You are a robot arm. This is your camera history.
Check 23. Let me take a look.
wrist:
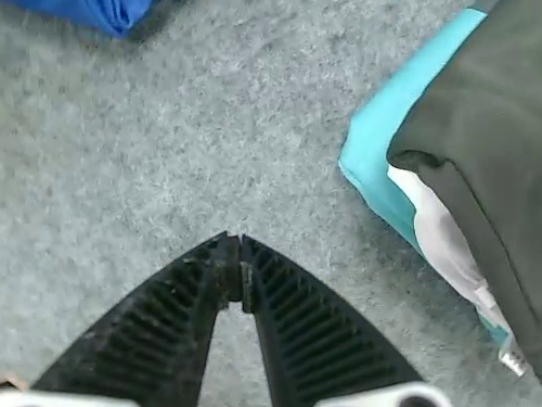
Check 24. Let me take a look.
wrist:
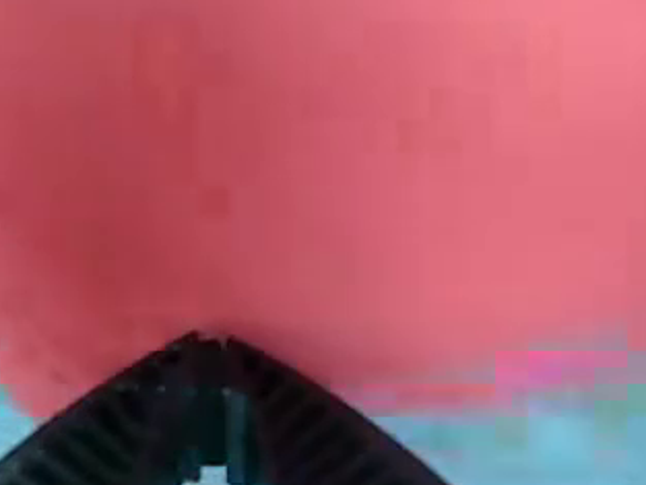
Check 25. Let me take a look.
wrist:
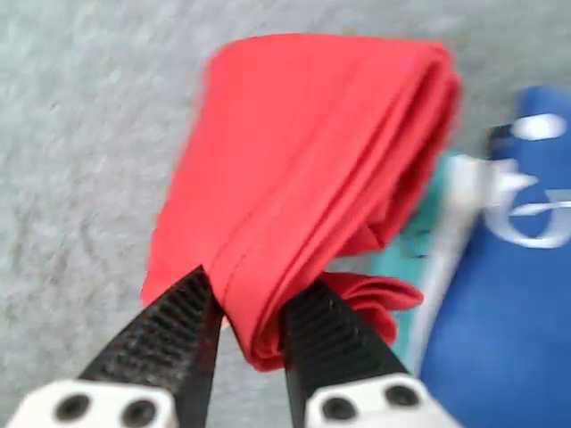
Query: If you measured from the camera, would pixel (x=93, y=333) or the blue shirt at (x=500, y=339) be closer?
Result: The blue shirt at (x=500, y=339).
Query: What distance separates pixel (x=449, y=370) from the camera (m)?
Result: 0.166m.
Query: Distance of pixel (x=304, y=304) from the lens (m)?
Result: 0.109m.
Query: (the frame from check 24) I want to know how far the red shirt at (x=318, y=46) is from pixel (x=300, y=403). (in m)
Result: 0.044m.
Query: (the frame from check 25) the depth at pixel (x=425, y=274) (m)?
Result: 0.214m.
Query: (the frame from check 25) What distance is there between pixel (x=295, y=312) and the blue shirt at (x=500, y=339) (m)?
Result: 0.100m.
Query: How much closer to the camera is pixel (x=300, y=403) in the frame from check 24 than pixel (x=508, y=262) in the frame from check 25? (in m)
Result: 0.042m.
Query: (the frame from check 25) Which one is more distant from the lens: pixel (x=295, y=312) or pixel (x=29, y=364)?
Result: Pixel (x=29, y=364).
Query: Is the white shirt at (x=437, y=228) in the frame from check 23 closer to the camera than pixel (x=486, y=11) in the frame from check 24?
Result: No.
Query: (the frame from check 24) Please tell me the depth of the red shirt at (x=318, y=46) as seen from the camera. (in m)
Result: 0.111m.
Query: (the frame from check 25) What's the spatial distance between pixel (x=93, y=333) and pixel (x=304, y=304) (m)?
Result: 0.204m.
